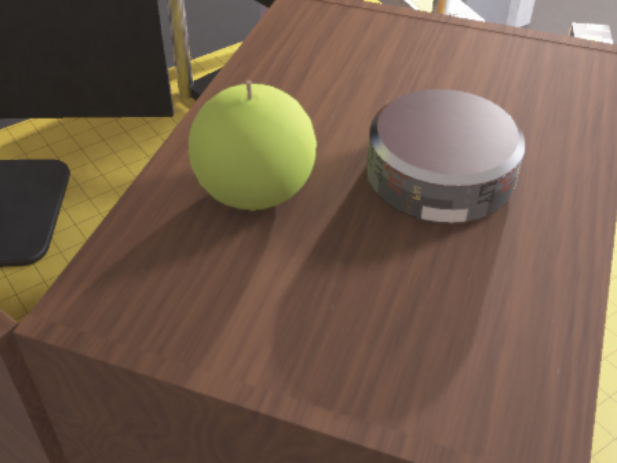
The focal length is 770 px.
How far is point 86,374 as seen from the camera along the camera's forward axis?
14.56 inches

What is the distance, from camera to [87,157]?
3.066 feet

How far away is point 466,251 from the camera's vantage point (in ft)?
1.34

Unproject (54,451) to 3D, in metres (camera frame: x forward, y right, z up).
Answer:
(0.444, -0.148, -0.128)

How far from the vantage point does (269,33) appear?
1.851 feet

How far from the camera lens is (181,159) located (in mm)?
461

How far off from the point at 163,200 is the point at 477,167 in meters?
0.17

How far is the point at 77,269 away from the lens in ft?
1.30

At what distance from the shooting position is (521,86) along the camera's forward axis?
1.701 feet

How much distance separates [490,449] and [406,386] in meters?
0.04

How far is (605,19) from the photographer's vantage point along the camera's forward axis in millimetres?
2702

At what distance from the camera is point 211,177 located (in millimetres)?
397

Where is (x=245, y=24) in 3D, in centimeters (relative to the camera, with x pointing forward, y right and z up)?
(155.7, -12.7, 41.9)

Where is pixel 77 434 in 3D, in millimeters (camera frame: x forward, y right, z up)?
(422, -128, -112)
